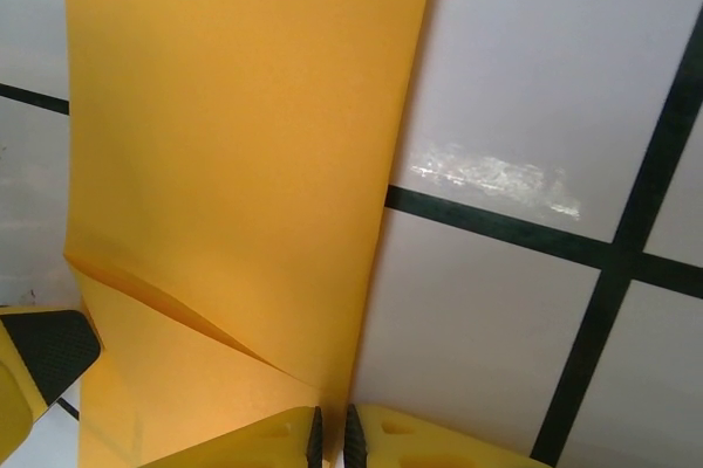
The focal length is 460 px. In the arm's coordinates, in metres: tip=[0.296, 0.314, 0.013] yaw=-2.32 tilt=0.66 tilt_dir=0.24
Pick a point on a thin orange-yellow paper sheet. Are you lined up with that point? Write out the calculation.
Thin orange-yellow paper sheet: pixel (238, 96)
Where the gripper would land if lowered straight down: (341, 426)
Error right in the picture ≈ -0.021 m
Error up in the picture ≈ 0.067 m
Picture right, in the arm's axes = (cos(yaw), sin(yaw)) = (cos(-2.32), sin(-2.32)) = (-0.681, -0.732)
Picture up, in the arm's axes = (-sin(yaw), cos(yaw)) = (0.732, -0.681)
Move = error right · picture right + error up · picture up = -0.021 · (-0.681, -0.732) + 0.067 · (0.732, -0.681) = (0.063, -0.030) m
Target = tip + move = (0.296, 0.314) + (0.063, -0.030) = (0.359, 0.284) m
Length of the move = √(0.063² + (-0.030)²) = 0.070 m
Lined up (within 0.02 m)? 0.070 ≥ 0.02, so no
